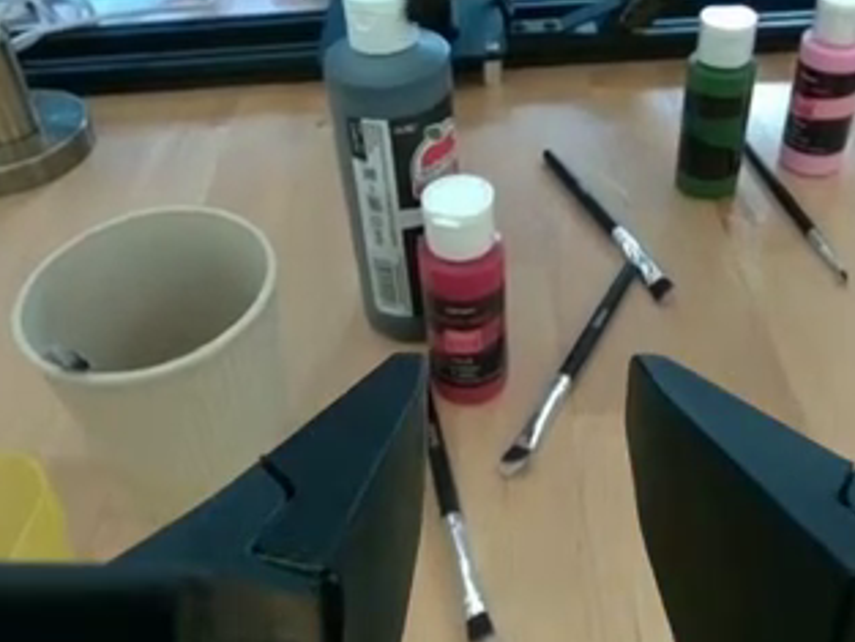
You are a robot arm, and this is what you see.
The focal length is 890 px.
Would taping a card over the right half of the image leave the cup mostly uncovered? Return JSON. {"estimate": "yes"}
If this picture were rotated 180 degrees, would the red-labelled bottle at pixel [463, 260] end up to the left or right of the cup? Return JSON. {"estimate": "left"}
